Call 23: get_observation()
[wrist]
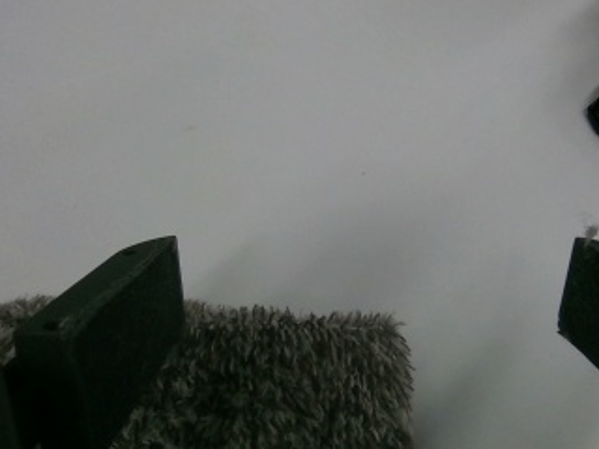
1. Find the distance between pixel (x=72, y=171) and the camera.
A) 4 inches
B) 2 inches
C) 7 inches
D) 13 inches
C) 7 inches
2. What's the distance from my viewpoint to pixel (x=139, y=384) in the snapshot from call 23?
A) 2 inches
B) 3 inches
B) 3 inches
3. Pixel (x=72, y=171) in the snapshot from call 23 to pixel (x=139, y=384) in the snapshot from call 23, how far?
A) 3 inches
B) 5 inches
B) 5 inches
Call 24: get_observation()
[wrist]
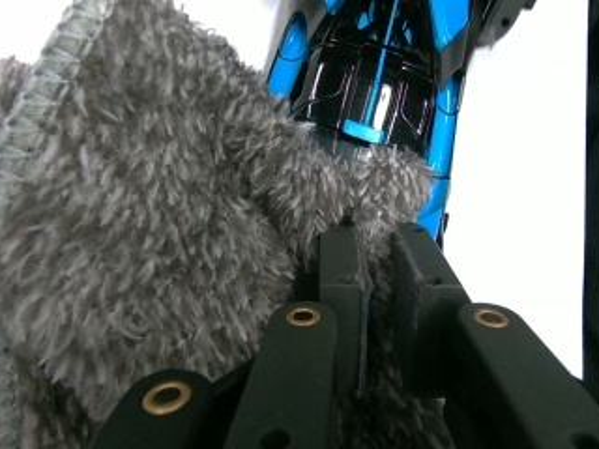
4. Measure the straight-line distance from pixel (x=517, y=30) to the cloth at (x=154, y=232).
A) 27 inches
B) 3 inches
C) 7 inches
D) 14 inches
C) 7 inches
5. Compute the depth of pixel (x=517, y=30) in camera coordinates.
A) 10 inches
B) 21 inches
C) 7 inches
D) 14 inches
C) 7 inches
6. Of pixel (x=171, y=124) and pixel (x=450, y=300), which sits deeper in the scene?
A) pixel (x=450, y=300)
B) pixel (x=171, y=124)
B) pixel (x=171, y=124)
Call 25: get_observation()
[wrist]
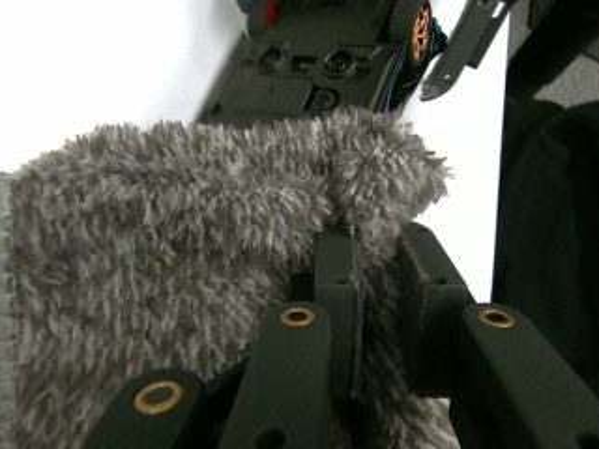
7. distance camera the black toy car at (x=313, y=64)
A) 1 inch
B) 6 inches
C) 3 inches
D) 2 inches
B) 6 inches
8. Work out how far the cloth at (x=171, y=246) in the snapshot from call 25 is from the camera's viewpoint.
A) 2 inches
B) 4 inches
B) 4 inches
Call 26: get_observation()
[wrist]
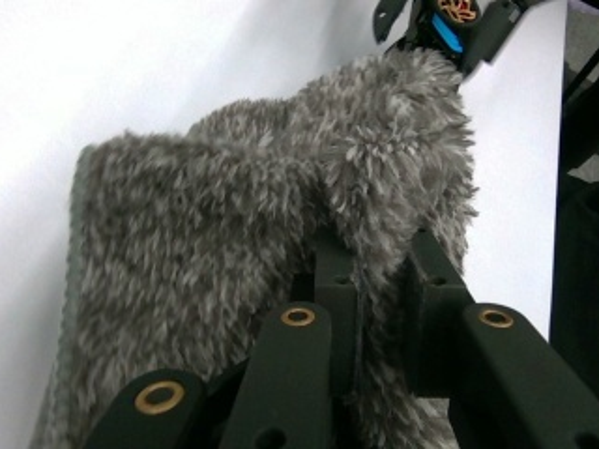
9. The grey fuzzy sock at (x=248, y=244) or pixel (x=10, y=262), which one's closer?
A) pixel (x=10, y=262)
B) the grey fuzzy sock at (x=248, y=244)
B) the grey fuzzy sock at (x=248, y=244)
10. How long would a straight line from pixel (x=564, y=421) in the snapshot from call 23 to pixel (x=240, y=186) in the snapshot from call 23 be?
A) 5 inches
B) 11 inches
A) 5 inches
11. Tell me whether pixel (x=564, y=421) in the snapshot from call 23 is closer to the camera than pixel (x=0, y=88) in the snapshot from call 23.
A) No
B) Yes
B) Yes
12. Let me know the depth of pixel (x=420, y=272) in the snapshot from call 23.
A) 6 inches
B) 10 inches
A) 6 inches
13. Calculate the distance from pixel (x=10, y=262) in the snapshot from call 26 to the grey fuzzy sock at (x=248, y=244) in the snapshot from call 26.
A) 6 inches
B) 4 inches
B) 4 inches
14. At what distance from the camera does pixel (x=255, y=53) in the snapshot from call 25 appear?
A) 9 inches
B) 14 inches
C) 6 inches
C) 6 inches
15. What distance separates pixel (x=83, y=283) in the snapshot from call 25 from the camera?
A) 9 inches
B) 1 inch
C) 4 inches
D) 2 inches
C) 4 inches
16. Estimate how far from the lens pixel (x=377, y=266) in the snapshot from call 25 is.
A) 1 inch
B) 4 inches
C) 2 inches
B) 4 inches
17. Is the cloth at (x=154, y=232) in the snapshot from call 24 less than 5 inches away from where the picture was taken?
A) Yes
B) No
A) Yes
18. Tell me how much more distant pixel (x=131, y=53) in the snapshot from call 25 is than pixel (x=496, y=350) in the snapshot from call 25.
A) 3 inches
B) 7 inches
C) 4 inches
C) 4 inches
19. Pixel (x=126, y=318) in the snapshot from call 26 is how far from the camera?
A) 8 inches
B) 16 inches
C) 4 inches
C) 4 inches
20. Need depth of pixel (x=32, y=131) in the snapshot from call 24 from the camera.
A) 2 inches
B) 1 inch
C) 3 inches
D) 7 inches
C) 3 inches
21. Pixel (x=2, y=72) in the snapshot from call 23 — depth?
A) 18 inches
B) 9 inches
B) 9 inches
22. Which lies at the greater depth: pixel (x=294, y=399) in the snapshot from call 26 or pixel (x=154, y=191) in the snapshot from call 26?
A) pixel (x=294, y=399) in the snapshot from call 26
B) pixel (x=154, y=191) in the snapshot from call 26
B) pixel (x=154, y=191) in the snapshot from call 26
